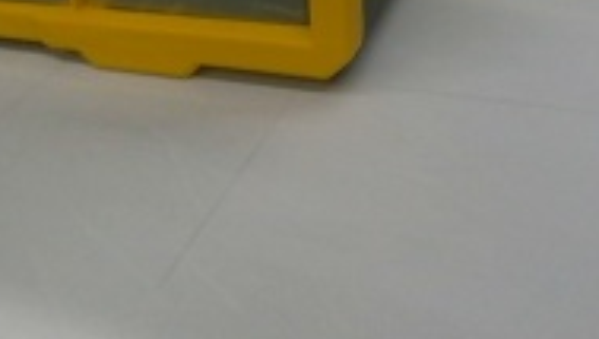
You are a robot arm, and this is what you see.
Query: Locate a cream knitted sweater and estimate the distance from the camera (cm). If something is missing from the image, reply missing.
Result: missing
